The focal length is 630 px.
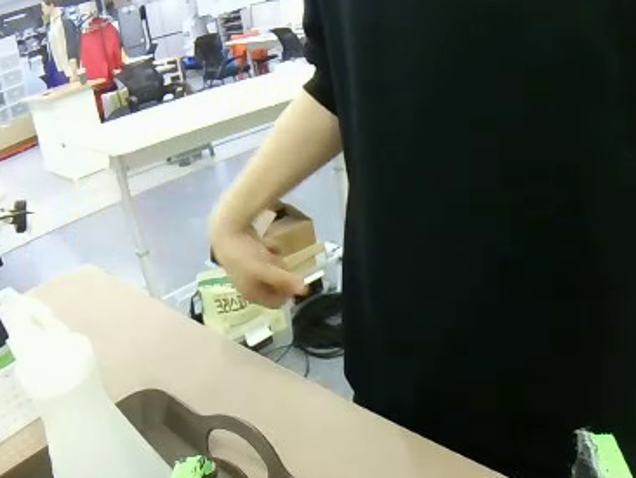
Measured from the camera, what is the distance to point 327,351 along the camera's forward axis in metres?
2.14

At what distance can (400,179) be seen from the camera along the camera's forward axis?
0.47m

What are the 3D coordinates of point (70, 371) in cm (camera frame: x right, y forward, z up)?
(-14.9, 35.0, -7.4)

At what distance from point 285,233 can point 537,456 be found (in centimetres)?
184.9

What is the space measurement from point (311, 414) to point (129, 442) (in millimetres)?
206

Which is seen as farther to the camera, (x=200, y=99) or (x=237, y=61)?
(x=237, y=61)

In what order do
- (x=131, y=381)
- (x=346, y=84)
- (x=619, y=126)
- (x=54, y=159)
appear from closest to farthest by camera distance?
(x=619, y=126) < (x=346, y=84) < (x=131, y=381) < (x=54, y=159)

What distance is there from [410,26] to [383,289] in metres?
0.22

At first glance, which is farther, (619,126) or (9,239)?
(9,239)

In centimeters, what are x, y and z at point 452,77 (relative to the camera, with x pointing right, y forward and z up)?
(8.8, 40.7, 11.0)

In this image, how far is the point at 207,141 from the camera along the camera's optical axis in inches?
74.80

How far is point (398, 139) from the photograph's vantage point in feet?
1.50

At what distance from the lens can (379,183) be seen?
48.8 centimetres

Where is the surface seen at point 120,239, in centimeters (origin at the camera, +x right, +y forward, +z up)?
(-115.6, 357.2, 1.9)

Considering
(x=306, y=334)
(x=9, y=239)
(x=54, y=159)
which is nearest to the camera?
(x=306, y=334)

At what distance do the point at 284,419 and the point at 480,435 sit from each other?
17.5 cm

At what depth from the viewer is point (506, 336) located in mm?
459

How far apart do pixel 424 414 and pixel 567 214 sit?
245 millimetres

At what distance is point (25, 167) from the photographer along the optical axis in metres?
6.04

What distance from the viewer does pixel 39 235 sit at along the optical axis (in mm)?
3959

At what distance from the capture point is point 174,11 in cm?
608.7

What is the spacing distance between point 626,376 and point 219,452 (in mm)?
339

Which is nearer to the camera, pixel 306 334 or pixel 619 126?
pixel 619 126
